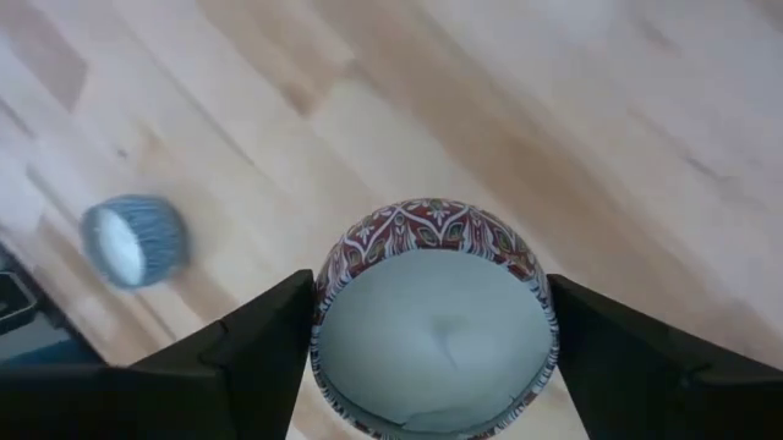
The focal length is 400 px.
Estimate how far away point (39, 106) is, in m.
0.281
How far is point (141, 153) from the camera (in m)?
0.256
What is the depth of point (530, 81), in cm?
16.0
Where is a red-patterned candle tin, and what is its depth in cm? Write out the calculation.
Pixel: (427, 324)
Edges: (315, 319), (556, 319)
Apparent span = 556 - 315 = 241 px
True span ≈ 5.5 cm
Depth = focal length × true span / apparent span = 400 × 5.5 / 241 = 9.1 cm
